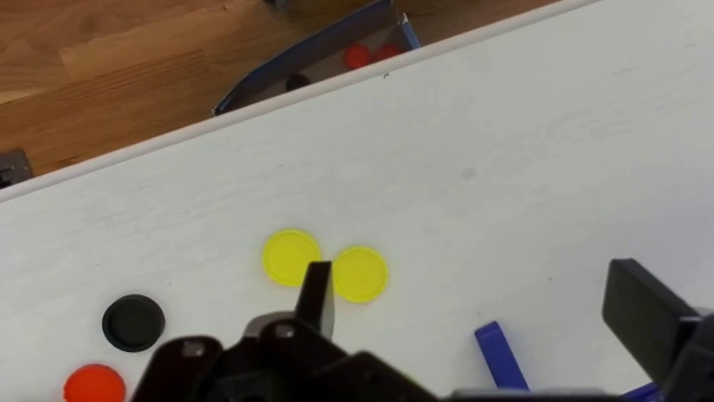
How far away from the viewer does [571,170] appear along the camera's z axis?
276 millimetres

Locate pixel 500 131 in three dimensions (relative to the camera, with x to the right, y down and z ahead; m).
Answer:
(0.077, -0.037, 0.272)

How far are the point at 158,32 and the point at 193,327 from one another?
736 millimetres

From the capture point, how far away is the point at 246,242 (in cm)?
28.1

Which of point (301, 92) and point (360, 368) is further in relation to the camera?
point (301, 92)

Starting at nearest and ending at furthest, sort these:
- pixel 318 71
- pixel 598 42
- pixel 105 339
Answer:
pixel 598 42 → pixel 105 339 → pixel 318 71

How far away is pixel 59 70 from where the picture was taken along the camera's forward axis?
908 millimetres

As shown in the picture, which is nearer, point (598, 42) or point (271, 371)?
point (271, 371)

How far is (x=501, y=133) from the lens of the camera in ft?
0.893

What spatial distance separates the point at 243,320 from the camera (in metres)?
0.288

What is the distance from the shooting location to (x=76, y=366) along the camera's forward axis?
29.2 cm

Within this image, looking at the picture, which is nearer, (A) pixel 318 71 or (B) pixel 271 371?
(B) pixel 271 371

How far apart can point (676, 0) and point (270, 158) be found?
227 mm

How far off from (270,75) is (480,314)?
0.473m

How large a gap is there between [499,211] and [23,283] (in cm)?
26.3

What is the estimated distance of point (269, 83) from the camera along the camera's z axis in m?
0.672

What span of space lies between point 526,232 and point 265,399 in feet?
0.674

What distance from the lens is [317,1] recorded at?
863mm

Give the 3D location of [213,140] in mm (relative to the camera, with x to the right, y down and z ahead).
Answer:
(-75, -32, 271)

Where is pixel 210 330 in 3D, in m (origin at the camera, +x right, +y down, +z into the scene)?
(-0.083, 0.073, 0.289)

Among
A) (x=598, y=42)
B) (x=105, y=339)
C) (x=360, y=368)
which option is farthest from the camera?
(x=105, y=339)

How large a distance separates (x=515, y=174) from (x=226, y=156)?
0.156 meters

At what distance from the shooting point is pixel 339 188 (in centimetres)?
27.6
